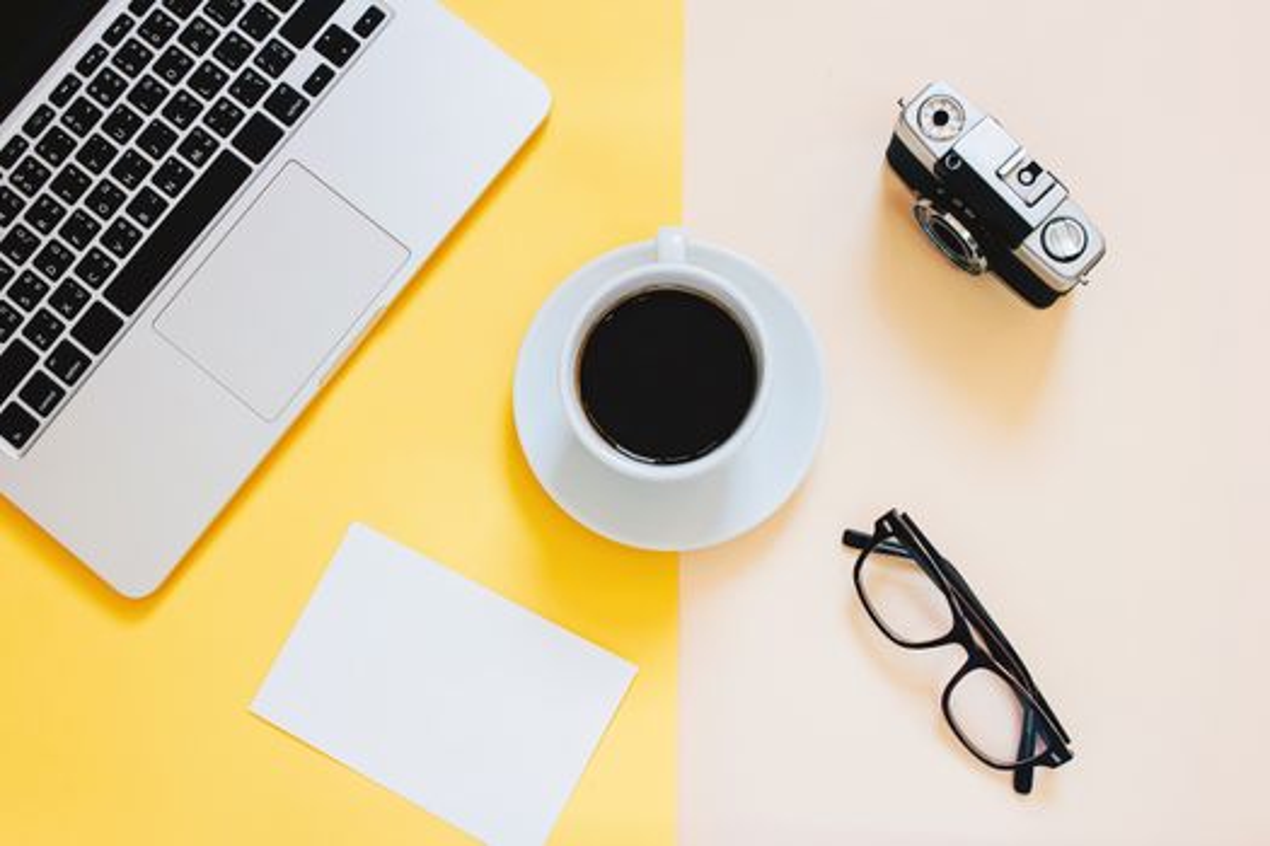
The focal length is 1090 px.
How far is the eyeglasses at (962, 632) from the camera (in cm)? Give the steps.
Opposite edges: (845, 529), (1032, 788)
True size ≈ 20.8 cm
Size in pixels = √((1032 - 845)² + (788 - 529)²) = 319 px
Distance = focal length · true size / size in pixels = 1090 · 20.8 / 319 = 71.1 cm
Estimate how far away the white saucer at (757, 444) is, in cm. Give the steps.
Opposite edges: (669, 229), (669, 551)
True size ≈ 20.4 cm
Size in pixels = 551 - 229 = 322 px
Distance = focal length · true size / size in pixels = 1090 · 20.4 / 322 = 69.1 cm
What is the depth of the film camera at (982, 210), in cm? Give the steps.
Opposite edges: (897, 104), (1086, 279)
True size ≈ 15.3 cm
Size in pixels = √((1086 - 897)² + (279 - 104)²) = 258 px
Distance = focal length · true size / size in pixels = 1090 · 15.3 / 258 = 64.6 cm
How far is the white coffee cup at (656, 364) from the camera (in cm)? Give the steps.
Opposite edges: (572, 373), (763, 373)
True size ≈ 11.0 cm
Size in pixels = 763 - 572 = 191 px
Distance = focal length · true size / size in pixels = 1090 · 11.0 / 191 = 62.8 cm
